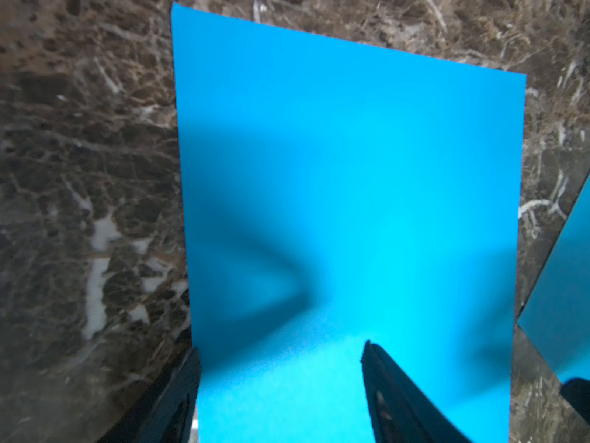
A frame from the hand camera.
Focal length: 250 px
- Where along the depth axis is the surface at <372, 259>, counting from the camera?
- around 12.4 cm
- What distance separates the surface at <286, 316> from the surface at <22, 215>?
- around 9.6 cm
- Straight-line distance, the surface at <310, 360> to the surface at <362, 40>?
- around 13.9 cm
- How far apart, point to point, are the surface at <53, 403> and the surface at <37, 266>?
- around 4.3 cm
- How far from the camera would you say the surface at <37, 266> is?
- around 7.2 cm
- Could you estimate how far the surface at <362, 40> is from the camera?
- around 11.5 cm
